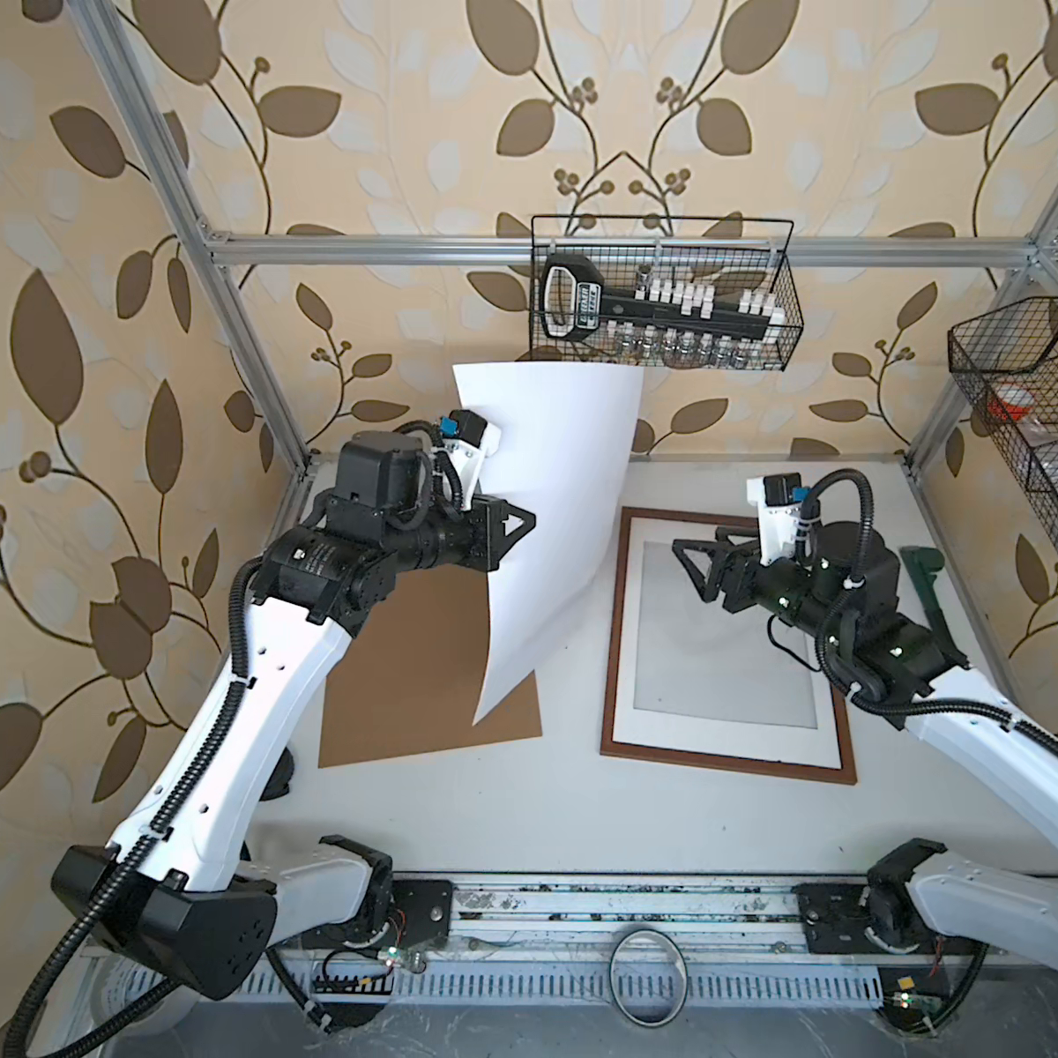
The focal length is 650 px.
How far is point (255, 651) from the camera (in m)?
0.442
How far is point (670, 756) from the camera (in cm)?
87.7
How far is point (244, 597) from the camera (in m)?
0.461
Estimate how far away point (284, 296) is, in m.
1.011
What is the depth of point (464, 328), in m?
1.047
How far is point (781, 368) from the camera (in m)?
0.911
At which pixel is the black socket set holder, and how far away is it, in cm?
(576, 300), 86.2 cm
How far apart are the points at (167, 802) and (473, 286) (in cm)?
81.2
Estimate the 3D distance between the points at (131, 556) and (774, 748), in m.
0.869
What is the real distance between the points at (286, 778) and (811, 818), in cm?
69.8
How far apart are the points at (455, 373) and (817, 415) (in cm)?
78.7
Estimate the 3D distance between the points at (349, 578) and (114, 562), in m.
0.497
